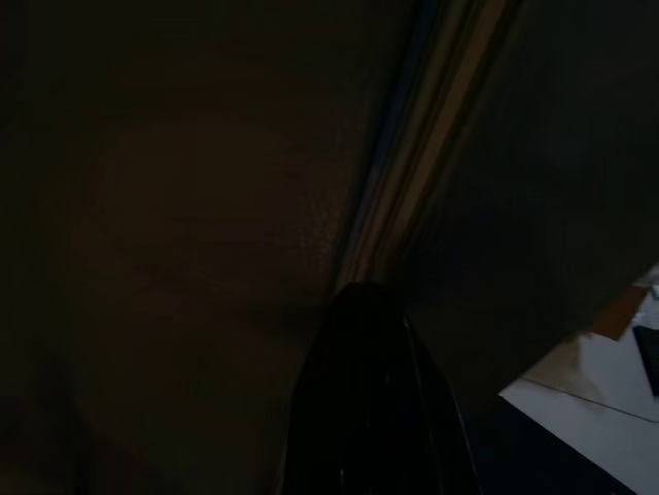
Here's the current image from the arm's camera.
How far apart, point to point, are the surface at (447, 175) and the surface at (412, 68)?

The straight-line distance between the surface at (447, 175) and the surface at (412, 68) is 22 millimetres.

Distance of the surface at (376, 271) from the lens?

Looking through the camera, the surface at (376, 271) is about 98 millimetres away.

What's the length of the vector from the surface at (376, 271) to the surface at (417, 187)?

The segment joining the surface at (376, 271) and the surface at (417, 187) has a length of 24 millimetres.

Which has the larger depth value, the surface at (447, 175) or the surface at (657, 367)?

From the camera's viewpoint, the farther of the surface at (447, 175) and the surface at (657, 367) is the surface at (657, 367).

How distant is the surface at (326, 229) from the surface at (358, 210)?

From the surface at (358, 210) to the surface at (326, 229) it is 10 millimetres.

